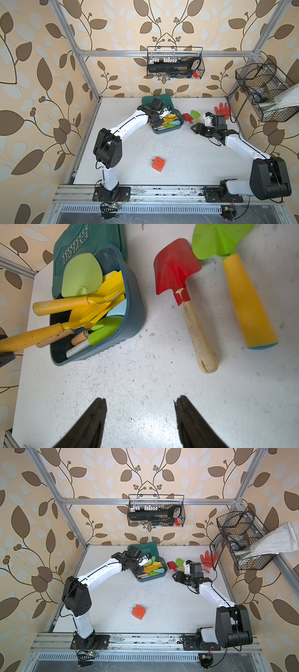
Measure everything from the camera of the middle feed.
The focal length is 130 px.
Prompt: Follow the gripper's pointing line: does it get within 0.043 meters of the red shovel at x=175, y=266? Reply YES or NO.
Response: NO.

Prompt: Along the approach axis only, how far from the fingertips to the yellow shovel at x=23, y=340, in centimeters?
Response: 11.0 centimeters.

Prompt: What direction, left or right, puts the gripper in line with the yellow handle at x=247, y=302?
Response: Right.

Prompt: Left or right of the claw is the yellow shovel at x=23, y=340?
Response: Left.

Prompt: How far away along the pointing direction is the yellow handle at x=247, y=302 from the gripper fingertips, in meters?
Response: 0.073 meters.

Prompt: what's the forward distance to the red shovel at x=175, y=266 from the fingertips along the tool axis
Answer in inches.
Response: 5.7 inches.

